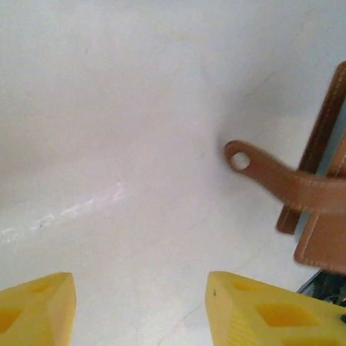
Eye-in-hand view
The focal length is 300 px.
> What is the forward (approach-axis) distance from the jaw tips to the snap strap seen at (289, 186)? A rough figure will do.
Something like 6 centimeters.
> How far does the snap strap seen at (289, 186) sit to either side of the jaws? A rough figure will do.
7 centimeters to the right.
